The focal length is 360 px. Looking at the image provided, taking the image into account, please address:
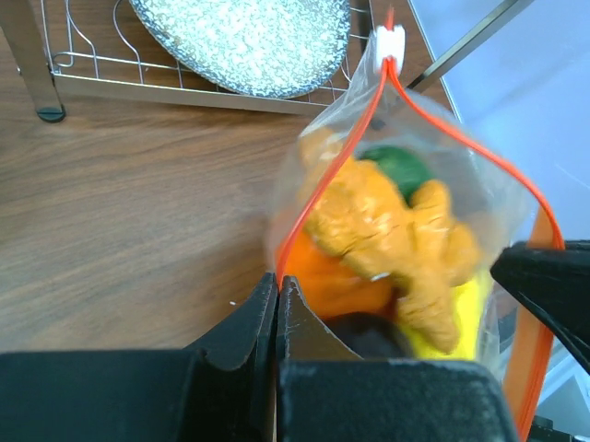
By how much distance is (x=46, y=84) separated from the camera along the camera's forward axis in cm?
29.3

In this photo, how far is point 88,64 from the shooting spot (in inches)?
14.09

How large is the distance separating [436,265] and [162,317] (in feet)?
0.876

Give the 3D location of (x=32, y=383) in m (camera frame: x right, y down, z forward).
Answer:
(-0.024, 0.014, 0.032)

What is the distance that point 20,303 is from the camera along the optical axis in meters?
0.299

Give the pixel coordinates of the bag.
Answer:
[461,138]

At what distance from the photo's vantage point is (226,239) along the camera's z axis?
0.384m

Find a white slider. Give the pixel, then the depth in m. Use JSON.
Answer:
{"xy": [388, 39], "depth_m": 0.133}

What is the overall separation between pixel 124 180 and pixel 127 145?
3.9cm

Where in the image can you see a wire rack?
(184, 87)

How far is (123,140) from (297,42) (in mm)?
227

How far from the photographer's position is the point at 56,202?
32.7 centimetres

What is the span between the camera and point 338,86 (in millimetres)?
475

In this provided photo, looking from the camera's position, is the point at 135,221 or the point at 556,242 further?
the point at 135,221

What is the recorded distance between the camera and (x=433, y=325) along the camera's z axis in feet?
0.568

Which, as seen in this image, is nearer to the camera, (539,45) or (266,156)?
(266,156)

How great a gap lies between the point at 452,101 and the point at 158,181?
524 mm

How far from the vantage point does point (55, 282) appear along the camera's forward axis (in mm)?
313

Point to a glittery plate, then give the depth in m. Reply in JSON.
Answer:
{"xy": [249, 37], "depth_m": 0.394}

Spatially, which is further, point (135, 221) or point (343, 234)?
point (135, 221)

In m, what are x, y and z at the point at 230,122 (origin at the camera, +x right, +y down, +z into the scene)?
(-0.082, -0.117, 0.416)

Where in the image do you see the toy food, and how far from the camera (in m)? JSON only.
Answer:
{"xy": [387, 221], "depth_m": 0.165}
